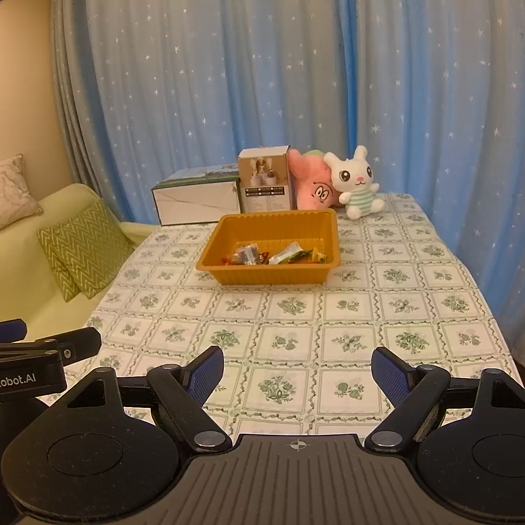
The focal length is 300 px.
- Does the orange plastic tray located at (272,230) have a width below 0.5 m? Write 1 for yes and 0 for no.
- 1
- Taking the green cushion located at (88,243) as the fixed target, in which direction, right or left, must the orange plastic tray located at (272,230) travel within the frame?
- left
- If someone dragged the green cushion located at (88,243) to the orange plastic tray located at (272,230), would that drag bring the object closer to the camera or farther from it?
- closer
